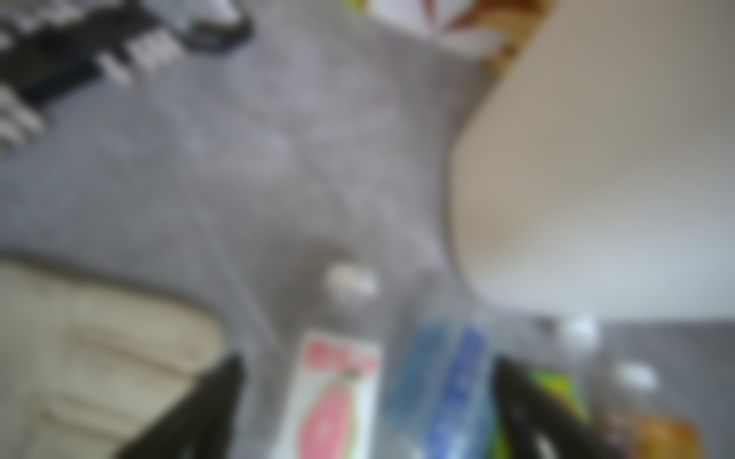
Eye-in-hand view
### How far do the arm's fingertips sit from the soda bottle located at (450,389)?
9.6cm, roughly.

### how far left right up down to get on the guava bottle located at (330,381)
Shift 2.1cm to the left and 5.9cm down.

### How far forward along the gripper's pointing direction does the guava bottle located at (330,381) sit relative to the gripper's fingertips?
About 3.6cm along the axis.

